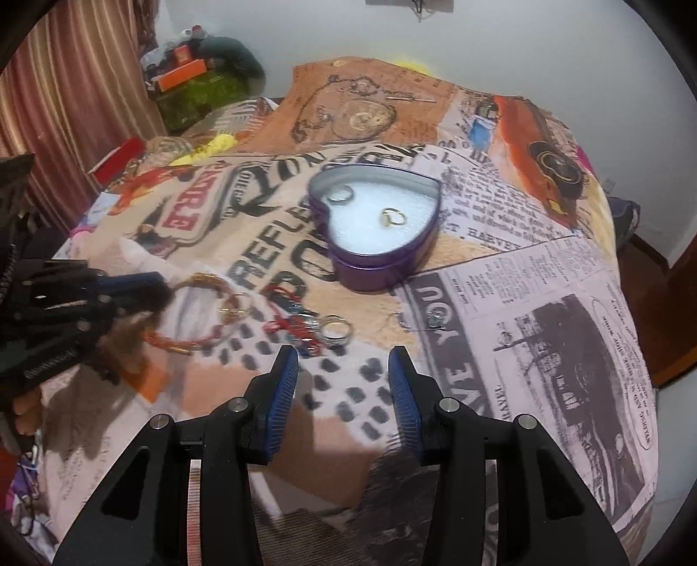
Input: Measure the straight-line distance from the spot at pixel <478, 393> to the spot at pixel <243, 271>. [cm] Roughly is fine. Format: JSON
Output: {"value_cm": 16}
Input: Compute the depth of the spot at pixel <240, 191> in camera coordinates. [cm] Roughly is fine. Format: JSON
Output: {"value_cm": 27}
Input: What's the distance from my viewpoint to the spot at pixel <167, 367>? [cm] Roughly is fine. Format: JSON
Output: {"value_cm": 13}
Input: need distance the spot at pixel <524, 98> to the spot at pixel <240, 191>
[cm] Roughly is fine. Format: JSON
Output: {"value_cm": 75}
Input: Which would the camera see as farther away: the spot at pixel <524, 98> or the spot at pixel <243, 271>? Format: JSON
Output: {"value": "spot at pixel <524, 98>"}
Input: Does the spot at pixel <449, 160> appear closer to the camera than the spot at pixel <401, 443> in this picture? Format: JSON
Output: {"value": false}
